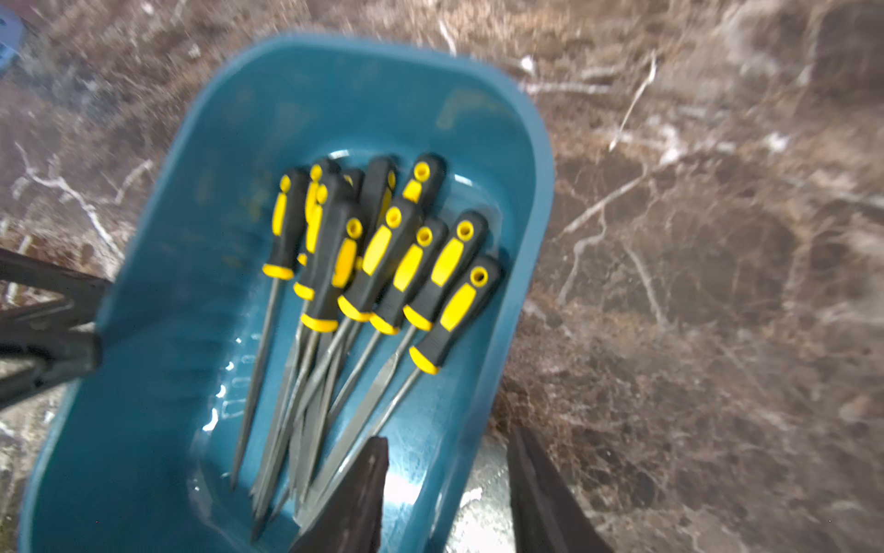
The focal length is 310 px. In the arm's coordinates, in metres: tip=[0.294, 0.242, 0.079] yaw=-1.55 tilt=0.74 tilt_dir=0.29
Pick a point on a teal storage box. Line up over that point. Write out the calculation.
Teal storage box: pixel (127, 488)
Going straight down, the gripper lands at: (440, 453)
Gap right in the picture ≈ -0.164 m
Gap up in the picture ≈ -0.032 m
Picture right, in the arm's axes = (cos(yaw), sin(yaw)) = (cos(-1.55), sin(-1.55)) = (0.021, -1.000)
Picture up, in the arm's axes = (-sin(yaw), cos(yaw)) = (1.000, 0.021)
Move = gap right × picture right + gap up × picture up = -0.164 × (0.021, -1.000) + (-0.032) × (1.000, 0.021) = (-0.035, 0.163) m
Goal = tip + move = (0.294, 0.242) + (-0.035, 0.163) = (0.259, 0.405) m
Distance to move = √((-0.035)² + 0.163²) = 0.167 m
Lined up already (within 0.02 m)? 0.167 ≥ 0.02, so no
